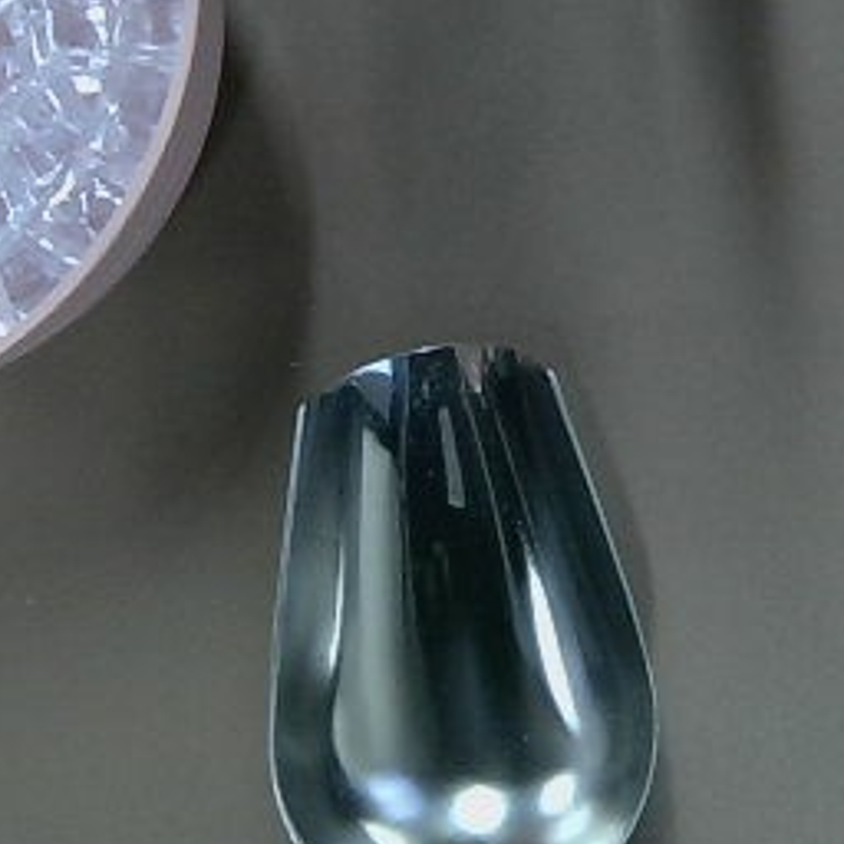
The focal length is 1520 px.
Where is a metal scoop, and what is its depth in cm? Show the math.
Position in the image: (459, 654)
Edges: (271, 710), (654, 710)
Span in the image = 654 - 271 = 383 px
Actual span ~ 9.7 cm
Distance = focal length * actual span / span in the image = 1520 * 9.7 / 383 = 38.5 cm
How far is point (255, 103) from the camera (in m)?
0.435
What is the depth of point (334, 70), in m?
0.433
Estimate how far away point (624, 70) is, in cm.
42.5
